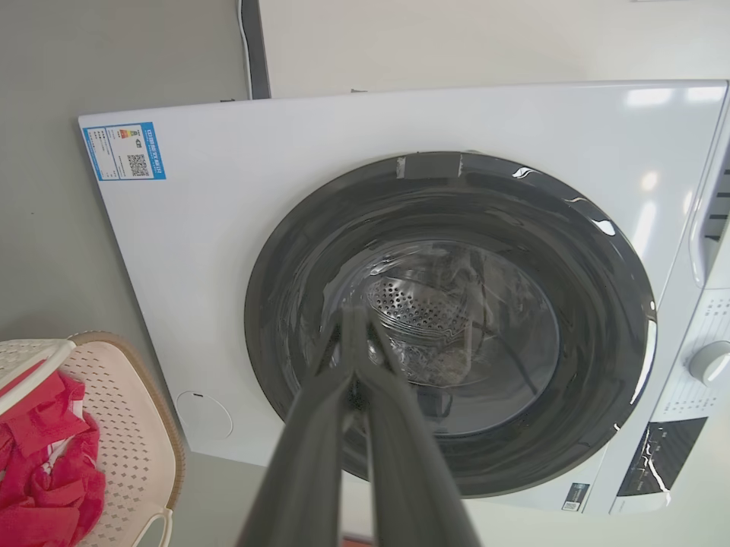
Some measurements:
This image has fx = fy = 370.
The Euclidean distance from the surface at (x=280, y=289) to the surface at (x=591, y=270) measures 382 millimetres.
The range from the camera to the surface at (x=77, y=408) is 439 millimetres.
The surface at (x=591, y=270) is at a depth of 412 millimetres.
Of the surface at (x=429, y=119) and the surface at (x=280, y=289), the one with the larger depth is the surface at (x=280, y=289).
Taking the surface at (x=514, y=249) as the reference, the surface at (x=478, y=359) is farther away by 106 millimetres.
